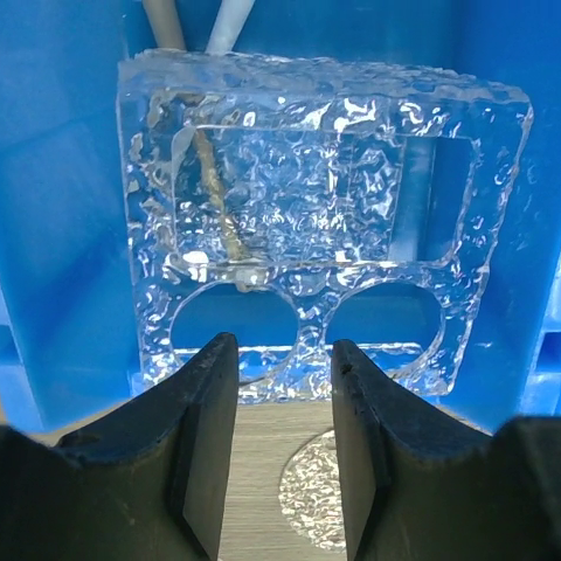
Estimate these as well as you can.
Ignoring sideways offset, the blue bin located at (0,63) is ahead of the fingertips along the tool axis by 1.3 inches.
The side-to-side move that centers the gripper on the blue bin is 2.6 inches to the left.
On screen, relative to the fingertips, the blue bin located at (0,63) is higher.
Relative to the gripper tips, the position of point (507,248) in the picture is higher.
